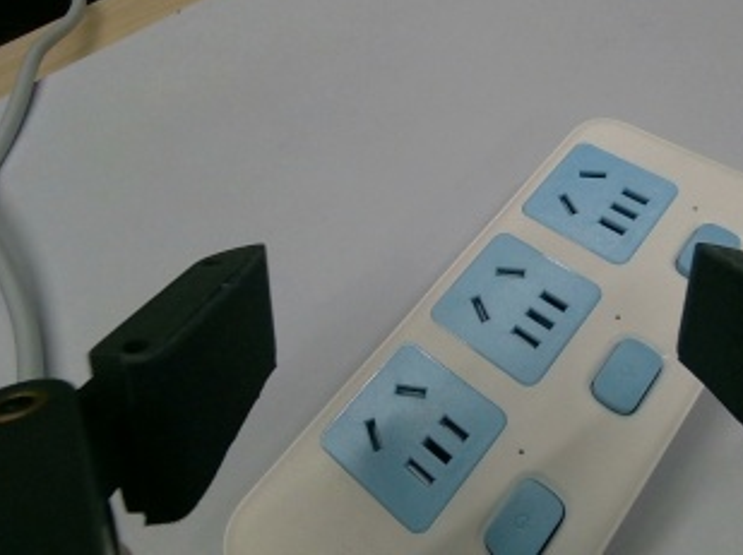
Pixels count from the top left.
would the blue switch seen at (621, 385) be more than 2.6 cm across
nope

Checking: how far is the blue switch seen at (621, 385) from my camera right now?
0.124 m

